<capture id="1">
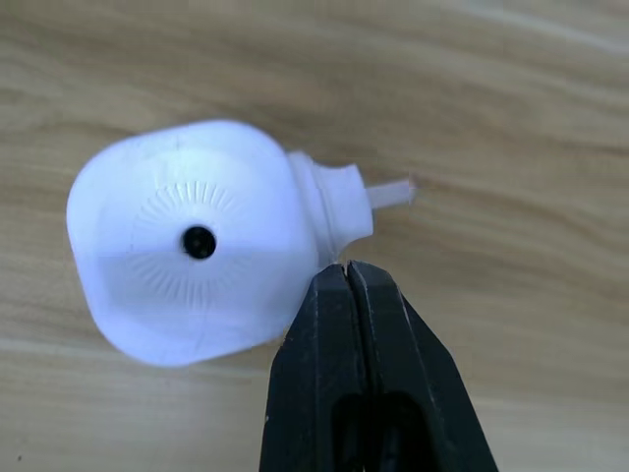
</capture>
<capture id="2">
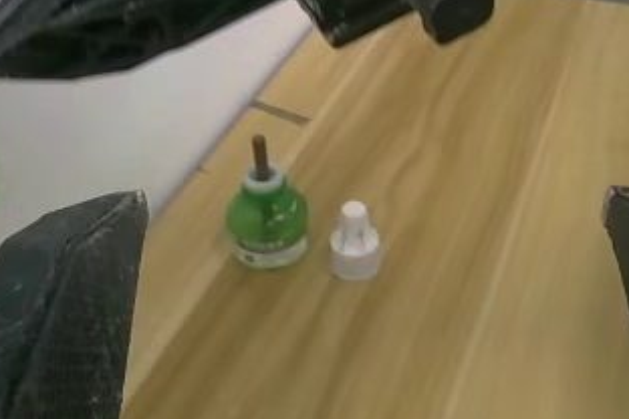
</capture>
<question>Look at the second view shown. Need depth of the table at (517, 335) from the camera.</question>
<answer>Approx. 15.2 in.</answer>
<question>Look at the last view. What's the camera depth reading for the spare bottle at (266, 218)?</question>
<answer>Approx. 17.0 in.</answer>
